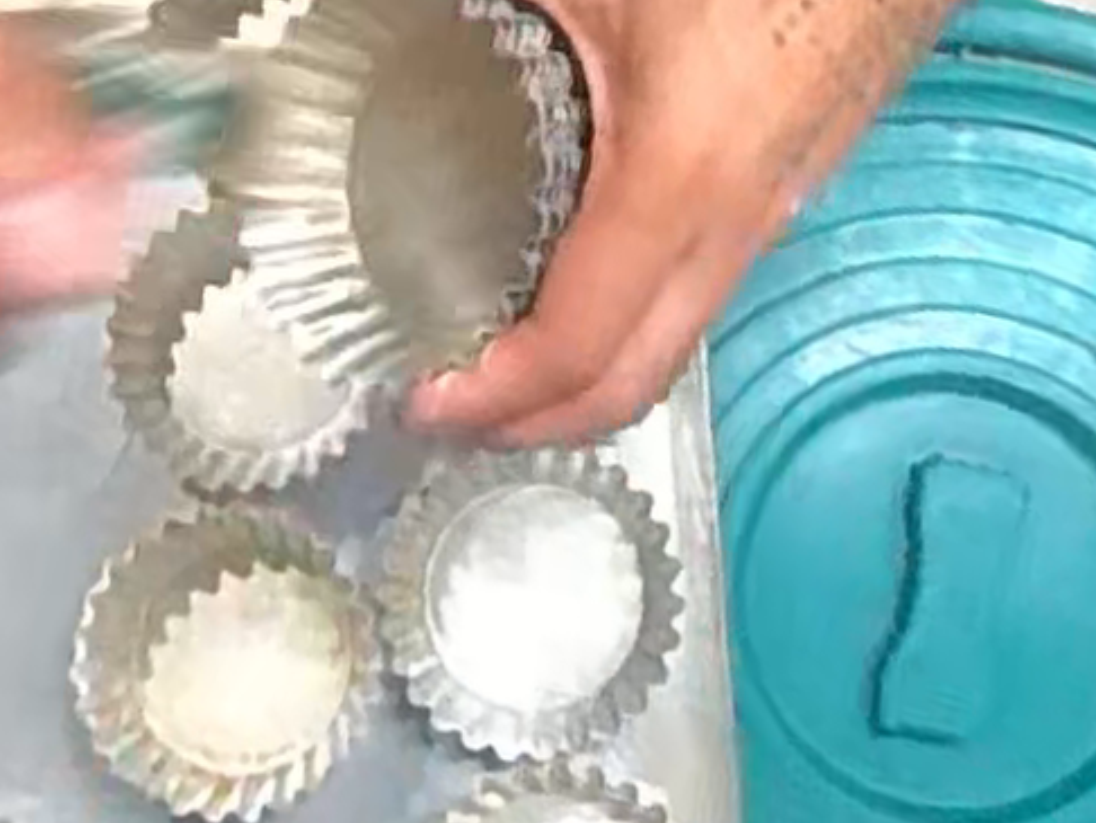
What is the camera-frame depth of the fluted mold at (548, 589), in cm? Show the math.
Edge pixels: (516, 453), (516, 763)
Actual size across the line of sight ≈ 10.6 cm
Apparent size = 763 - 453 = 310 px
Focal length ≈ 1650 px
Depth = focal length * actual size / apparent size = 1650 * 10.6 / 310 = 56.4 cm
